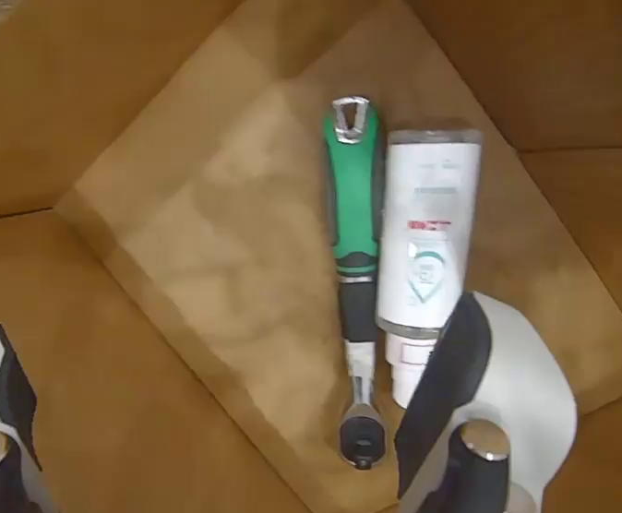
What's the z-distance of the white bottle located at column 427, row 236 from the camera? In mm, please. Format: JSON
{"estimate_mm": 213}
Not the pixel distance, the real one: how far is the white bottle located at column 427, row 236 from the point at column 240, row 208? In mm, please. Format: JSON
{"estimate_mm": 102}
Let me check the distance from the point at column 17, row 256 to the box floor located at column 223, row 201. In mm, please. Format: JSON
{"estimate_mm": 111}
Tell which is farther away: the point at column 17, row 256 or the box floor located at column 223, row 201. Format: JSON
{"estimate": "box floor located at column 223, row 201"}
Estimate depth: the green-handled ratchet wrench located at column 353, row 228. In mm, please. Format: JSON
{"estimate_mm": 228}
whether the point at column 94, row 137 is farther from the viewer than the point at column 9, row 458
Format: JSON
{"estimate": true}
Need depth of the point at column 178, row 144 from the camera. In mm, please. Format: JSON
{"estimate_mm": 242}
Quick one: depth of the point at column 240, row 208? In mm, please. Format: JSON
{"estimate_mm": 250}
